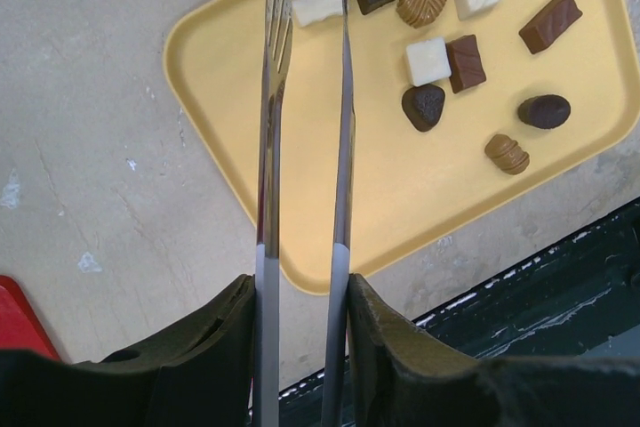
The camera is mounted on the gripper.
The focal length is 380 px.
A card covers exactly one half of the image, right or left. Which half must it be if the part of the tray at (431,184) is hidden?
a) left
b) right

b

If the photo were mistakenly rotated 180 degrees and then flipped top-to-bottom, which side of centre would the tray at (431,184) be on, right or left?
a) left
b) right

a

